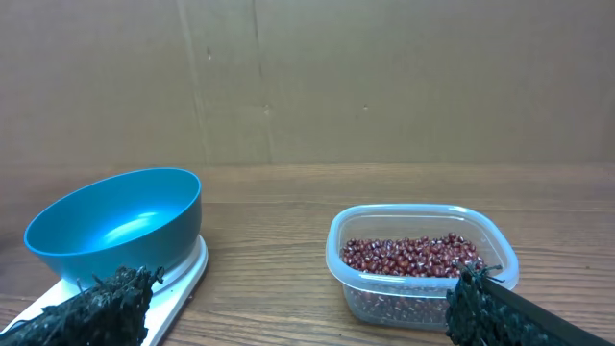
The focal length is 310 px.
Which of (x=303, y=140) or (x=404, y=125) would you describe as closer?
(x=404, y=125)

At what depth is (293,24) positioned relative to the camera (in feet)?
1.79

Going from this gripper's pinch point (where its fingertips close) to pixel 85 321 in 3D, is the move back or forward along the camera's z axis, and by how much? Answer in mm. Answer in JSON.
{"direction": "back", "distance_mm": 28}

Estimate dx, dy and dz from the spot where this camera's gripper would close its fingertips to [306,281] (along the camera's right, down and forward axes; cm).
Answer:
(0.2, 8.9, 25.5)

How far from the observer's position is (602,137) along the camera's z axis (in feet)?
1.78

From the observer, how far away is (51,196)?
0.60m

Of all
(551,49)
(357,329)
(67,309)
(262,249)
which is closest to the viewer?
(67,309)

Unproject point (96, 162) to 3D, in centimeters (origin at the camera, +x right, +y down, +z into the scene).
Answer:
(-49.4, -1.9, 73.3)

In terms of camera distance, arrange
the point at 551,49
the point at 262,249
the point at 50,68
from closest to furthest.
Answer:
the point at 262,249 → the point at 551,49 → the point at 50,68

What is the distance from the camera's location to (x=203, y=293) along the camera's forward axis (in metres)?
0.34

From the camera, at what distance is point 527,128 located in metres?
0.56

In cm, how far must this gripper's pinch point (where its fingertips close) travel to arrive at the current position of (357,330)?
22.9

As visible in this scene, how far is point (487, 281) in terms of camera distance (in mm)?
81

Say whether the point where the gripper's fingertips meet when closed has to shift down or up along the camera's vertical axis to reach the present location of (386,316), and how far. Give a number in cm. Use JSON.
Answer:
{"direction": "down", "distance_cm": 9.4}

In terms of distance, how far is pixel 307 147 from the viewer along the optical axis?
63.6 centimetres

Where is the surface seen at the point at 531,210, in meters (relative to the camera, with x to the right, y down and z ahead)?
(0.321, 0.055, 0.437)

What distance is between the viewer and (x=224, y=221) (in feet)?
1.55

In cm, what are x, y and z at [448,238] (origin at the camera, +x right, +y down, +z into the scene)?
(15.2, 7.2, 32.8)

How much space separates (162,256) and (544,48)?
62.9 centimetres

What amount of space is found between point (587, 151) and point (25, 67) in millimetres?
1125

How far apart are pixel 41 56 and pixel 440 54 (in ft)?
2.59

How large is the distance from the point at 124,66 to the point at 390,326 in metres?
0.66

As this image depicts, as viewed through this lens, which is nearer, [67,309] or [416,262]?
[67,309]

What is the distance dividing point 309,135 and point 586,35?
0.47 m

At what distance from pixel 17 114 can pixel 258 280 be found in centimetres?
75.0

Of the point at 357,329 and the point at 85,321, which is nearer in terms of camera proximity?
the point at 85,321

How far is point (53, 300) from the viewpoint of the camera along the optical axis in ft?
1.05
